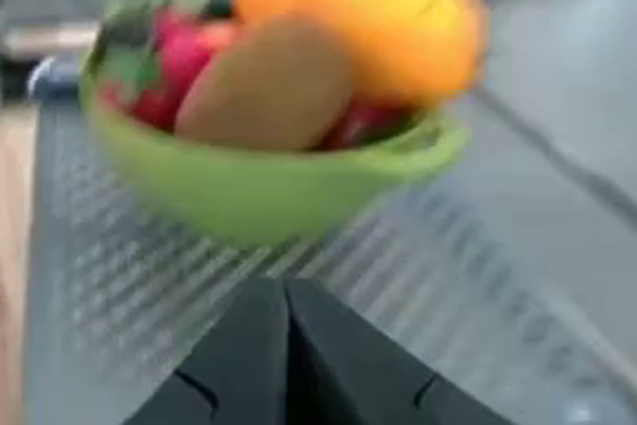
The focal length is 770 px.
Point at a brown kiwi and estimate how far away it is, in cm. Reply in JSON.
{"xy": [265, 102], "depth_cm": 27.9}
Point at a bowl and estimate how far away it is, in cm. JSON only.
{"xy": [260, 199], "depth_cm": 29.0}
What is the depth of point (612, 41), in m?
3.355
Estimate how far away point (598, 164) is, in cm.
244.7
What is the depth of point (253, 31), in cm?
29.0
